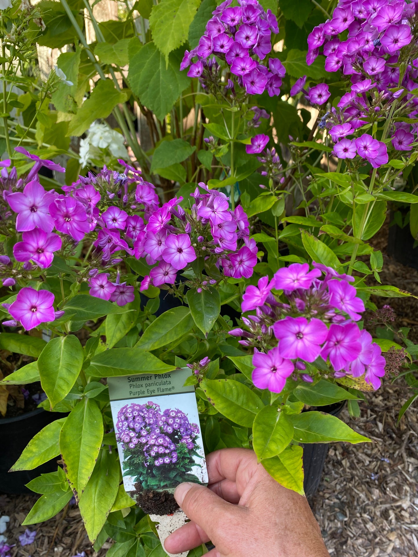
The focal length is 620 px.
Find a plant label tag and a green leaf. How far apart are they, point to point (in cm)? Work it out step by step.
Plant label tag: pixel (158, 436), depth ≈ 49.3 cm
Green leaf: pixel (81, 442), depth ≈ 47.6 cm
Offset across the image ≈ 5.8 cm
Depth offset = 49.3 − 47.6 = 1.7 cm
Distance = √(offset across the image² + depth offset²) = √(5.8² + 1.7²) = 6.0 cm
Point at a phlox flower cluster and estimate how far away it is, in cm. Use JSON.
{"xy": [306, 327], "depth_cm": 37.6}
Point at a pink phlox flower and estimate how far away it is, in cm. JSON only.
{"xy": [300, 337], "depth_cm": 37.7}
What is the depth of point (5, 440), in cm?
63.8
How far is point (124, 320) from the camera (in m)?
0.541
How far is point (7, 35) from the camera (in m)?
0.548
